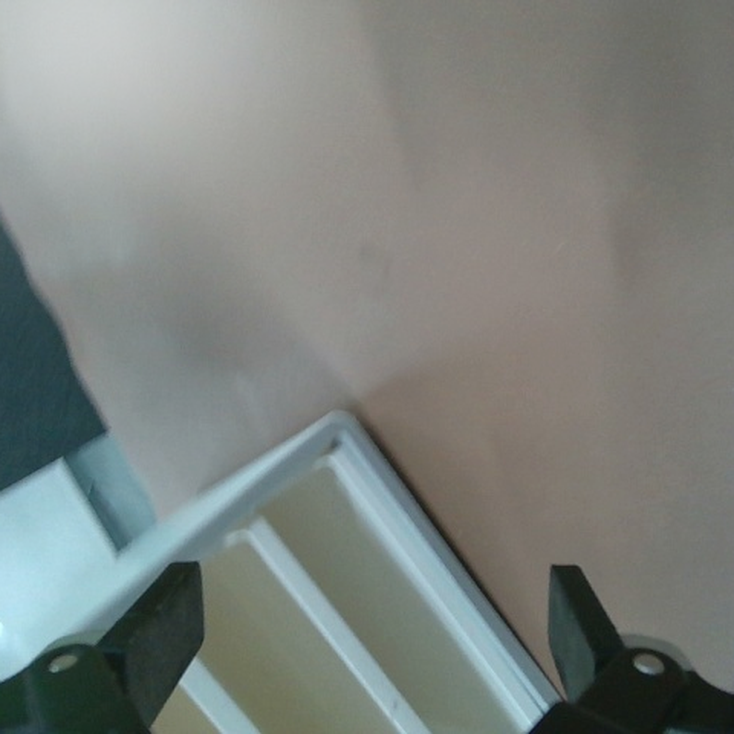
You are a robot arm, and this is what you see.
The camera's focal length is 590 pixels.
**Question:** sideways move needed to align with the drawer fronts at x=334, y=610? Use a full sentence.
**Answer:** The left-right offset of the drawer fronts at x=334, y=610 with respect to the end effector is 34 mm left.

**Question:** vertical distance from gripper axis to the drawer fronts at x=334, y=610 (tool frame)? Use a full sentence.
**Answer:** The up/down offset of the drawer fronts at x=334, y=610 from the tool axis, in the gripper frame, is 83 mm down.

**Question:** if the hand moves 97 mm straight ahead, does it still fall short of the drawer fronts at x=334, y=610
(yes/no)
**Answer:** yes

